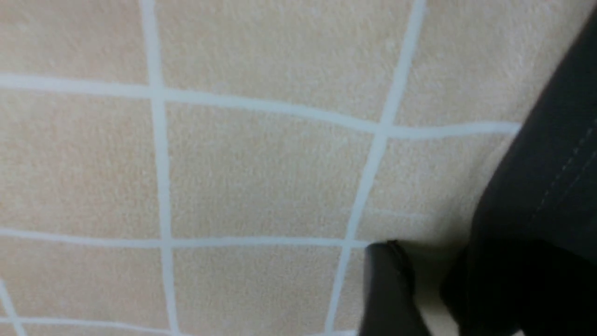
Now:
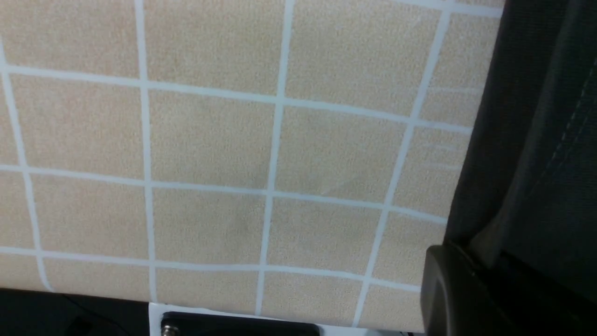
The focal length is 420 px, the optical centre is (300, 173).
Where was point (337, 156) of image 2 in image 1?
[252, 289]
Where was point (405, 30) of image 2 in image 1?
[327, 154]
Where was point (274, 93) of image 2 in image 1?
[153, 229]
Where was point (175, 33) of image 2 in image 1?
out of view
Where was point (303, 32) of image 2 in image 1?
[181, 160]
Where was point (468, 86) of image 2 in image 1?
[419, 213]
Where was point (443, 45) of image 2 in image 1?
[382, 169]
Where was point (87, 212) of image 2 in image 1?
out of view
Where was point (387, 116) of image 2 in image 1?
[313, 248]
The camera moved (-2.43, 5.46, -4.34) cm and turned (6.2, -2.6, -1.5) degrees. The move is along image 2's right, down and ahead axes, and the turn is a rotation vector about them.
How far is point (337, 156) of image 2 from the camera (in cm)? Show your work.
Same point in image 1: (252, 289)
Lens distortion: small
Without the rotation = (252, 289) rotated by (-6.2, 2.6, 1.5) degrees = (266, 338)
Parallax in y = 338 - 156 = 182 px
Pixels from centre = 338 - 173 = 165 px
Depth = (focal length * move down - pixels from centre * move ahead) / parallax = (420 * 5.46 - 165 * (-4.34)) / 182 = (2293.2 - (-716.1)) / 182 = 3009.3 / 182 = 16.5 cm
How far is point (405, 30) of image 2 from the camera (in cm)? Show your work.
Same point in image 1: (327, 154)
Lens distortion: small
Without the rotation = (327, 154) rotated by (-6.2, 2.6, 1.5) degrees = (346, 200)
Parallax in y = 200 - 30 = 170 px
Pixels from centre = 200 - 173 = 27 px
Depth = (focal length * move down - pixels from centre * move ahead) / parallax = (420 * 5.46 - 27 * (-4.34)) / 170 = (2293.2 - (-117.18)) / 170 = 2410.38 / 170 = 14.2 cm
